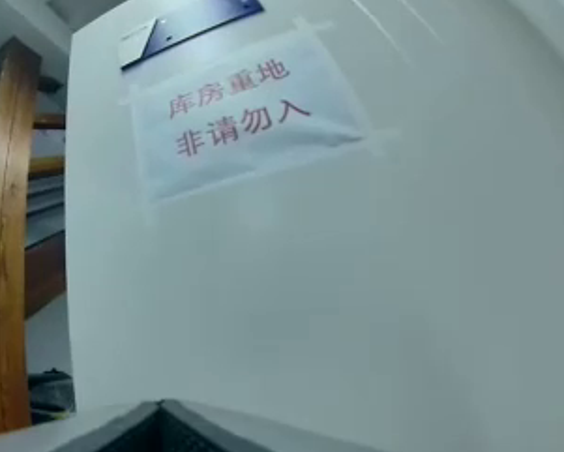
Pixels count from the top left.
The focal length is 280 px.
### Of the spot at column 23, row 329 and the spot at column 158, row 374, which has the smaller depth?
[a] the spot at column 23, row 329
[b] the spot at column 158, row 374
b

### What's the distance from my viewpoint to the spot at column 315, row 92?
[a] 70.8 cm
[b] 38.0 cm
b

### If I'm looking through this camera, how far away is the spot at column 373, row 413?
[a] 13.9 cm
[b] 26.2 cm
b

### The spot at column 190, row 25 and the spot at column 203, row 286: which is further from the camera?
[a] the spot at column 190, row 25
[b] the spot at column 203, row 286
a

